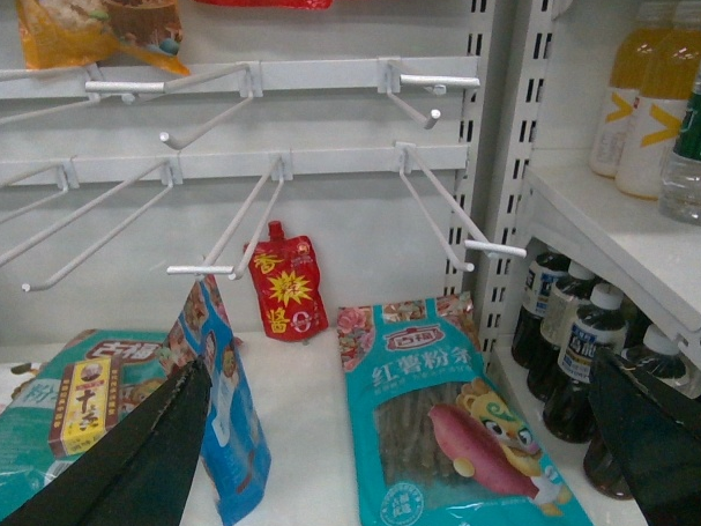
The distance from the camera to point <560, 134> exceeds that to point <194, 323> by 8.2 inches.
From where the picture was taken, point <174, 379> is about 3.5 inches away.
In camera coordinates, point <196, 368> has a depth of 3.7 inches.
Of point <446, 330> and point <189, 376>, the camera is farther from point <446, 330>.
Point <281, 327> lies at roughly 26.0 inches from the camera.
